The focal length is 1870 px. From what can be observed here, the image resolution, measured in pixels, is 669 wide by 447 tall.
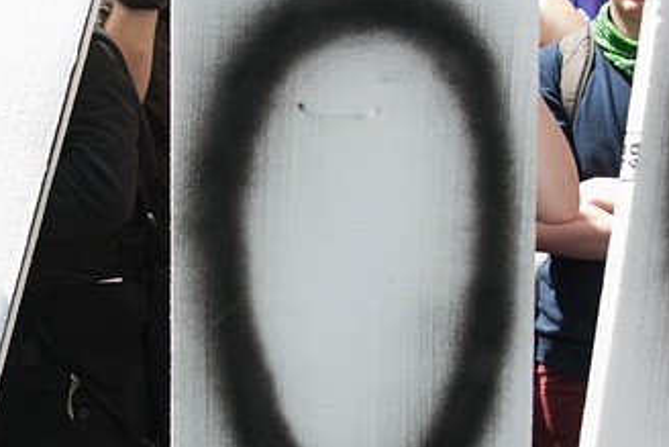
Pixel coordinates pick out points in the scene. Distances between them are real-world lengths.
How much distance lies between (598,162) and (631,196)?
1.05 meters

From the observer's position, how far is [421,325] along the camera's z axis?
238 cm

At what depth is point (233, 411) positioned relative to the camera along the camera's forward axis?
239 centimetres

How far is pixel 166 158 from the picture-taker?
3.11m

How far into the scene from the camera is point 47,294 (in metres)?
2.83

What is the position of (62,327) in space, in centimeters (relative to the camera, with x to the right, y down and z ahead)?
(-42, 16, 283)

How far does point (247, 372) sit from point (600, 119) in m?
1.19

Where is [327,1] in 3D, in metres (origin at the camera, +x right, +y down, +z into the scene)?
(-0.01, -0.28, 2.38)

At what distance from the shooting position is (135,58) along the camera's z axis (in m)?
3.00

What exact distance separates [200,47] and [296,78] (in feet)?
0.42

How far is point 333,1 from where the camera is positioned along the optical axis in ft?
7.80

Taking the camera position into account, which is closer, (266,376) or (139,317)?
(266,376)

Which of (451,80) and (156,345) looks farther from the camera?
(156,345)

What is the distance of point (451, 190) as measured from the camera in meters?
2.37

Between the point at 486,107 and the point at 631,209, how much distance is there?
0.74 feet

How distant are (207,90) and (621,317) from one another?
59 cm

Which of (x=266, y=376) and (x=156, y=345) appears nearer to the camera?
(x=266, y=376)

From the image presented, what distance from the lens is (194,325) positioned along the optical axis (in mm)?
2368

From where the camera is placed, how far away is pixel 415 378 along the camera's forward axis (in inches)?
94.4

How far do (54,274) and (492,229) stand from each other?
766mm

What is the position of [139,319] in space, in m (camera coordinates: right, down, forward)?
(-0.31, 0.15, 2.94)
